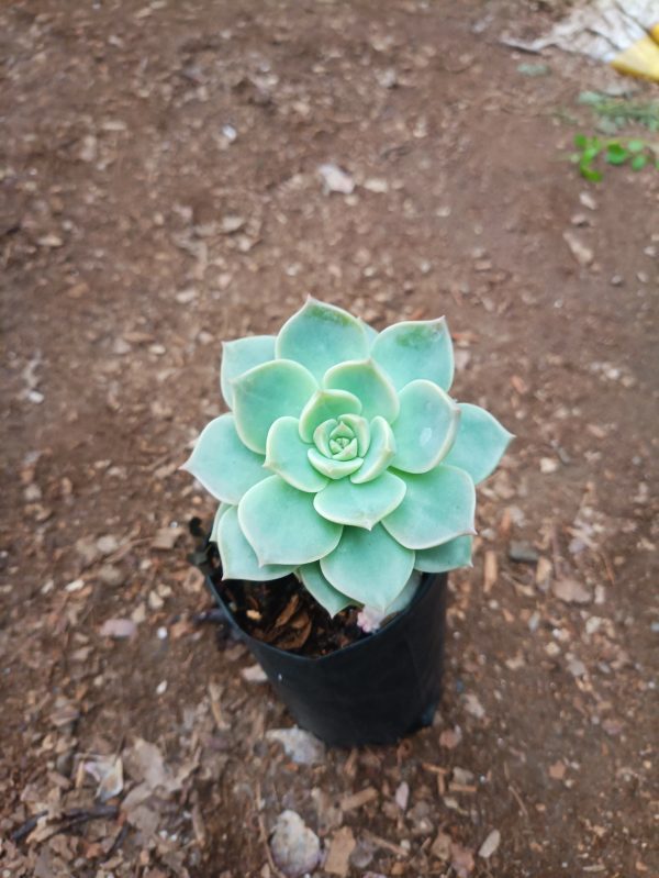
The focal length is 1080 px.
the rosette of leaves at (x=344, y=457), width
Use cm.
11.9
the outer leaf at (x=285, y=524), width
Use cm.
3.8
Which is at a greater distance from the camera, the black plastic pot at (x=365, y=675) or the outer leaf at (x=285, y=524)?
black plastic pot
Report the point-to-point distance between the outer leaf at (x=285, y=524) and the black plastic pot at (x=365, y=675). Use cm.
10.3
